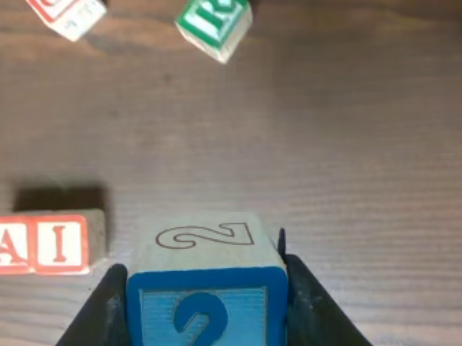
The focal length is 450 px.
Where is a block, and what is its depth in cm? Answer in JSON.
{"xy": [207, 281], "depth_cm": 7.8}
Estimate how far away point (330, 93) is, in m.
0.248
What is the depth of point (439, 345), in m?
0.234
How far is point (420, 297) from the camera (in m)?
0.236
